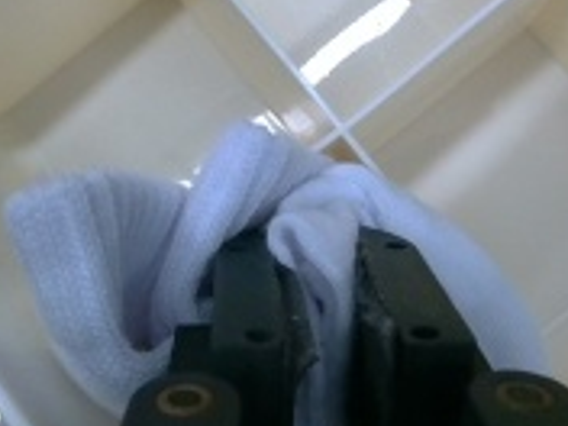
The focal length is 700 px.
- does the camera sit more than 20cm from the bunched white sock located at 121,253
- no
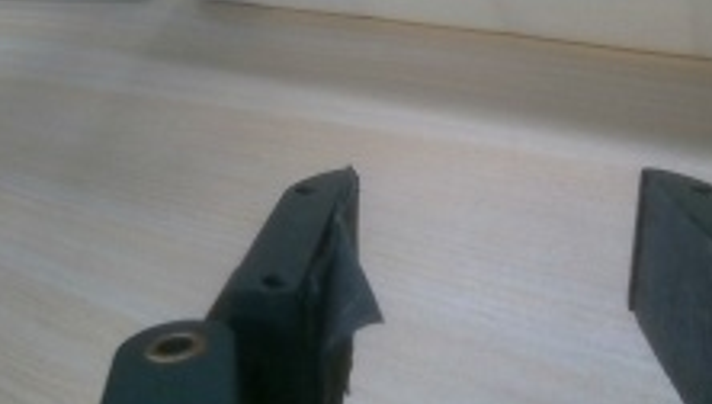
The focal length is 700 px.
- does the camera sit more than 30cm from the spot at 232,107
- no
